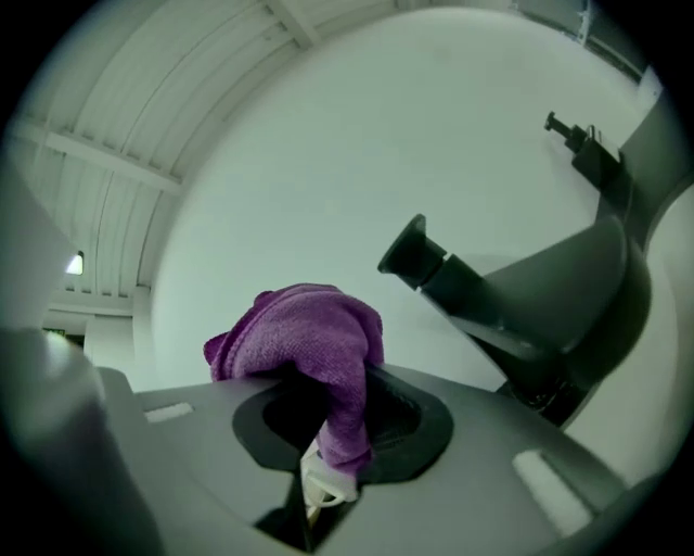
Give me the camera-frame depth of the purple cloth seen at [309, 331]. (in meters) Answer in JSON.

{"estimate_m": 0.078}

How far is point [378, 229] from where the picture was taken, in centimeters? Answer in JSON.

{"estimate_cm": 22.0}

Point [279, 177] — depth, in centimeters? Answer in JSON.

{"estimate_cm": 33.6}

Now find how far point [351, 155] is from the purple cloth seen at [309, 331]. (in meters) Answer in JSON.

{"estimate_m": 0.308}

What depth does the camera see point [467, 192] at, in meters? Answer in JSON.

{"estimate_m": 0.176}

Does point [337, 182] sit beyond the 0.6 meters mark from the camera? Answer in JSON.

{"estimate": false}

